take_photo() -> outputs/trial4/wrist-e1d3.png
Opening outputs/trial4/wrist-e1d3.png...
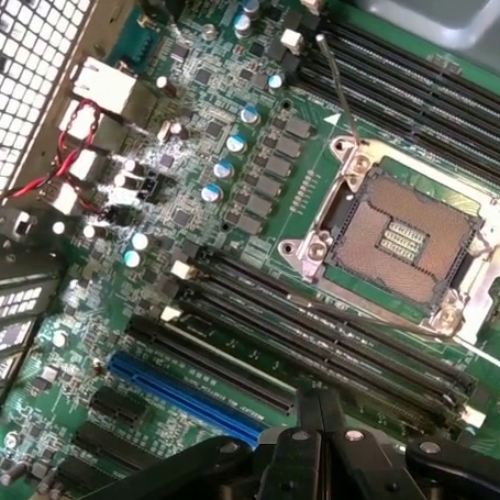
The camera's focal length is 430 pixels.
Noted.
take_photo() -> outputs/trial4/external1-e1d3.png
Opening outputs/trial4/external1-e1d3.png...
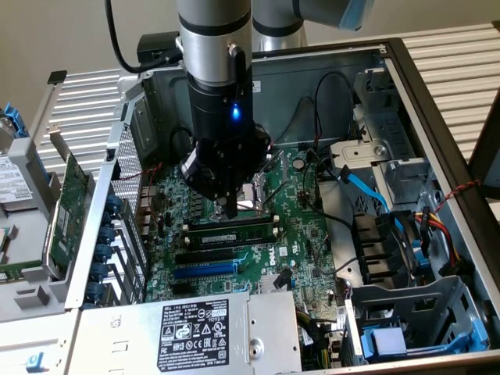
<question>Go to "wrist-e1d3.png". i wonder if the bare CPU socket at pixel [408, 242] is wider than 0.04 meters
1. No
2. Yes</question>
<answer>2</answer>
